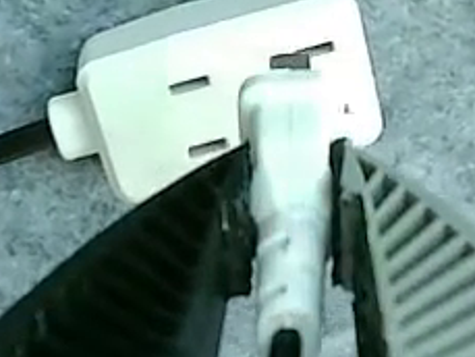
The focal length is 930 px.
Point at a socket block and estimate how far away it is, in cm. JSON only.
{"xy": [177, 98], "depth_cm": 16.4}
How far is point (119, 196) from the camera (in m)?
0.170
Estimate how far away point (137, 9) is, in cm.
17.2
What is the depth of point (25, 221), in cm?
17.9
